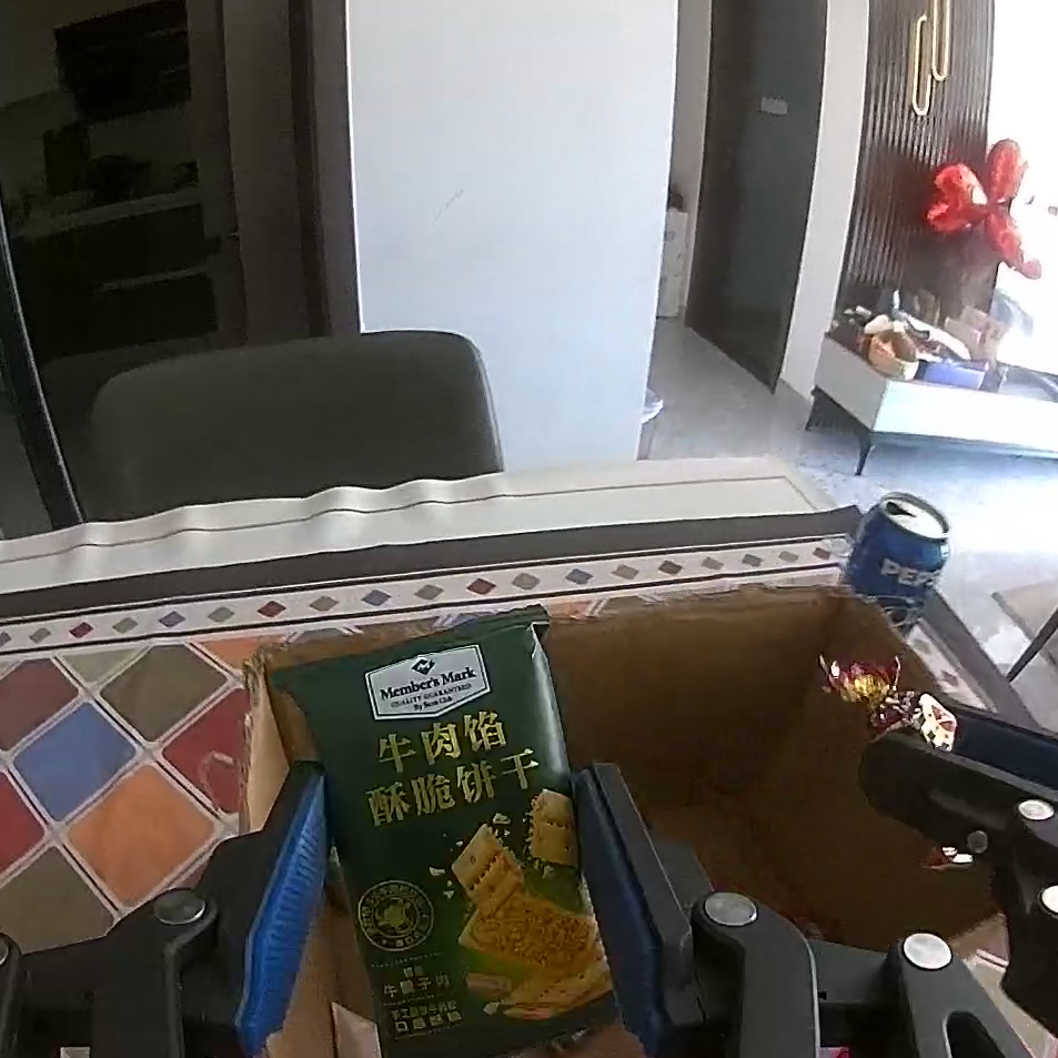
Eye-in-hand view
Tell me how wide the dark green biscuit packet is.
Answer: ~1.6 inches.
Quick one: depth of the cardboard box at (723,726)?
Answer: ~10.7 inches.
